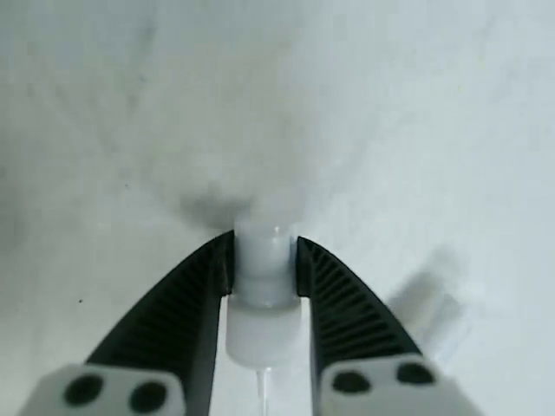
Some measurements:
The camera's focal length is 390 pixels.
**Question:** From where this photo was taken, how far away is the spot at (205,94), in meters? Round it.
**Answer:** Around 0.14 metres.

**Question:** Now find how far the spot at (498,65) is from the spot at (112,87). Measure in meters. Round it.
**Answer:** Looks like 0.14 metres.

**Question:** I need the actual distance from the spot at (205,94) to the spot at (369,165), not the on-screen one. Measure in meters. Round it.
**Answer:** It comes to 0.07 metres.

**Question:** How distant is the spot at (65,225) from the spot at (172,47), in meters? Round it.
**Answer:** 0.08 metres

